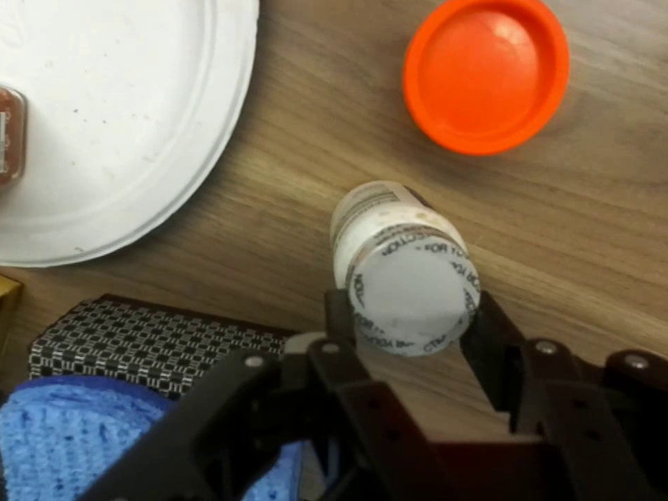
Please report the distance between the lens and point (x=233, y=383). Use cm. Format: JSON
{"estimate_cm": 11}
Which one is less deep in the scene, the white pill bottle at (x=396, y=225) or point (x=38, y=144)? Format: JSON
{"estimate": "white pill bottle at (x=396, y=225)"}
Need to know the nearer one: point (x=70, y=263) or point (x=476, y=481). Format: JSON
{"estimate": "point (x=476, y=481)"}
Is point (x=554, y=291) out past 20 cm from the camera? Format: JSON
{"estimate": true}
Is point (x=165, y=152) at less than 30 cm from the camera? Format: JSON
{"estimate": true}
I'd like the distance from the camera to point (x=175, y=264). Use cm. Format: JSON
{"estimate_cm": 25}
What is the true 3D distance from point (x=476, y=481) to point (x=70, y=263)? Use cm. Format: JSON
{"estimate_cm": 21}
